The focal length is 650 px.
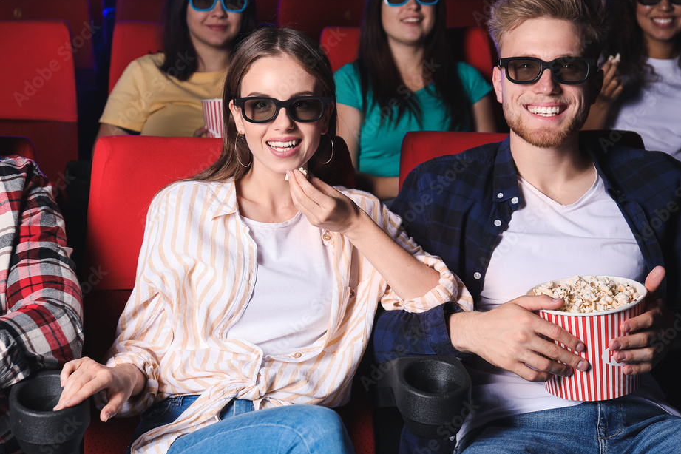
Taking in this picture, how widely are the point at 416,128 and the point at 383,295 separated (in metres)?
1.04

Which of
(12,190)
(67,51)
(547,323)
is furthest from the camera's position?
(67,51)

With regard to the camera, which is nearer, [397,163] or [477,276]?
[477,276]

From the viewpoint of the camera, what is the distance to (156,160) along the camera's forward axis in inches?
52.0

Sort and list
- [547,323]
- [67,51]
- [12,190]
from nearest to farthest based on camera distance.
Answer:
[547,323]
[12,190]
[67,51]

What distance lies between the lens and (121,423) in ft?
3.67

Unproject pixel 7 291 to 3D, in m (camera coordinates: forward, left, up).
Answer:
(1.11, 0.56, -0.11)

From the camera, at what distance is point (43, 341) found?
3.31ft

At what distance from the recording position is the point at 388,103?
208 centimetres

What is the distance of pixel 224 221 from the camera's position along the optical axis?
1152mm

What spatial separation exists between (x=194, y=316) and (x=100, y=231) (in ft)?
1.02

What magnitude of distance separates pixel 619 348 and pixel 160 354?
0.72 m

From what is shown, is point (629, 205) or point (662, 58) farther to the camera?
point (662, 58)

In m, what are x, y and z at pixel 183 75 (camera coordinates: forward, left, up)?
(2.25, 0.54, 0.52)

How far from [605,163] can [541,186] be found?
171 mm

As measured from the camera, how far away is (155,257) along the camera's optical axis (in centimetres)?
110

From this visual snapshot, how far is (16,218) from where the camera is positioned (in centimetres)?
113

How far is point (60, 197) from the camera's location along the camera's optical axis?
1.27 metres

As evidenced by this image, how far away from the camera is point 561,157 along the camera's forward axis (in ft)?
4.13

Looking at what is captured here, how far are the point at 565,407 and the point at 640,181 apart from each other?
494mm

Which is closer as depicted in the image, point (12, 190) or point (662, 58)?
point (12, 190)

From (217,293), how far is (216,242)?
0.09 meters

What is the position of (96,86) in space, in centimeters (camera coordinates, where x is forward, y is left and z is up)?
(298, 111, 64)
